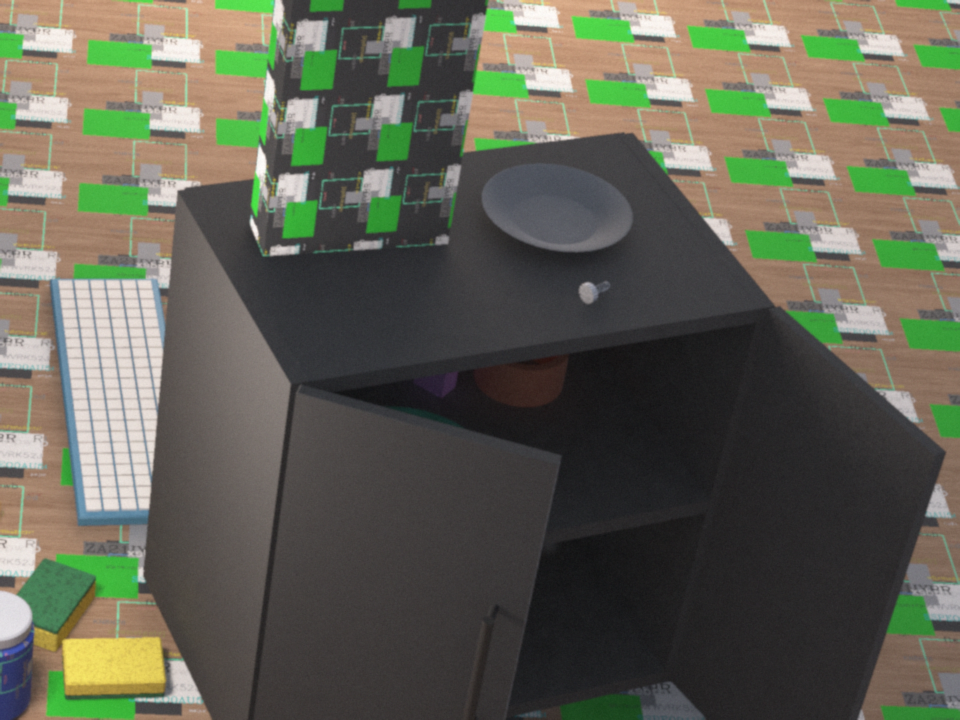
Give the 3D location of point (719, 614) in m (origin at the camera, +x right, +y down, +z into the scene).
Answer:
(0.244, 0.260, 2.654)

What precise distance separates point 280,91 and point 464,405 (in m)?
0.488

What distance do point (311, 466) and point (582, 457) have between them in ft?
1.357

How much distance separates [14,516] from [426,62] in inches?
31.49

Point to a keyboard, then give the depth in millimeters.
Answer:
[110,392], 2981 millimeters

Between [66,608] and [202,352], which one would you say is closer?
[202,352]

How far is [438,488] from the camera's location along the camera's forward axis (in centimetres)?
227.9

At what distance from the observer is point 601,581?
284.7 cm

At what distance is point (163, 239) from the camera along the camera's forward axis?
3.260 meters

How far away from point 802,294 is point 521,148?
0.849 meters

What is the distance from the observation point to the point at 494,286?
2424mm

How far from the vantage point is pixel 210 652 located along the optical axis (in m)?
2.594

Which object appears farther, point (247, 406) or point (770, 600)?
point (770, 600)

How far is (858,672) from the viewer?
2.490 metres

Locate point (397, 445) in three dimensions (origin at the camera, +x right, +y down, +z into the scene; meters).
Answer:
(-0.072, 0.074, 2.262)

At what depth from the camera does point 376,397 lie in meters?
2.656

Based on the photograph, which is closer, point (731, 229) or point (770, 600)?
point (770, 600)

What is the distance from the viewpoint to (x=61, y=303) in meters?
3.099
